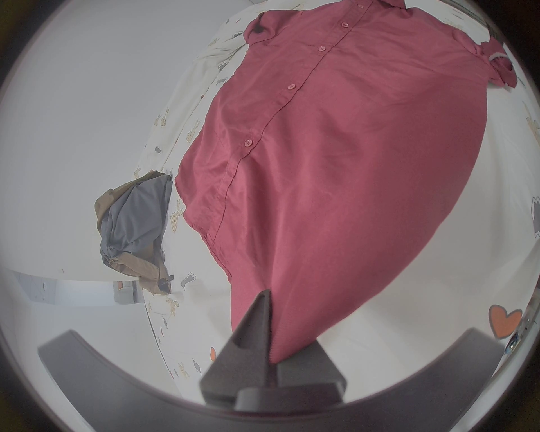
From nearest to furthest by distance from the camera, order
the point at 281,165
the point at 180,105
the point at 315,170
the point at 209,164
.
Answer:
the point at 315,170 → the point at 281,165 → the point at 209,164 → the point at 180,105

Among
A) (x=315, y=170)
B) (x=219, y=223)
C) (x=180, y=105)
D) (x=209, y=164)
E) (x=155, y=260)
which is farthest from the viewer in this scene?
(x=180, y=105)

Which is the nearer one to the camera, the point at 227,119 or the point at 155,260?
the point at 227,119

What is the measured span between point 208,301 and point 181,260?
0.529ft

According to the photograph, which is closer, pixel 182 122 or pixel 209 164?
pixel 209 164

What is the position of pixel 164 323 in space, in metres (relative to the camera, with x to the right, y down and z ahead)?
(-0.372, 0.376, 0.374)

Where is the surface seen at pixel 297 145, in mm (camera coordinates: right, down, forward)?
(29, -74, 142)

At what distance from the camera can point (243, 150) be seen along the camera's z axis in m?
0.181

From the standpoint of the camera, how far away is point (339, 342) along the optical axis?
0.095 metres

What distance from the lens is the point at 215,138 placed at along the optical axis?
250 millimetres

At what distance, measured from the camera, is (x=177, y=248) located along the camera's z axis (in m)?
0.317

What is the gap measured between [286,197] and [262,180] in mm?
36

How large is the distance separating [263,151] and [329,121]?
81 millimetres

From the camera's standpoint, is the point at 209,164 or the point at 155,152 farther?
the point at 155,152

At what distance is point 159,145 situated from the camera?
52.0 cm

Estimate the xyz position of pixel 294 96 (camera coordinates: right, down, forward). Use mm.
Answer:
(32, -160, 158)

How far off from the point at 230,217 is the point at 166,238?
1.062ft

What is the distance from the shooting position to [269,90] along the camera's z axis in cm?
18.4

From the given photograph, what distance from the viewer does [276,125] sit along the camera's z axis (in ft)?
0.533

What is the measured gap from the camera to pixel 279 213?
0.139 metres

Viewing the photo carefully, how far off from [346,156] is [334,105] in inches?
2.71

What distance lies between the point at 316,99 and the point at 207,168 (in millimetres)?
212

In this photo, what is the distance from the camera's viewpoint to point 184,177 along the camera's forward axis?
302 millimetres
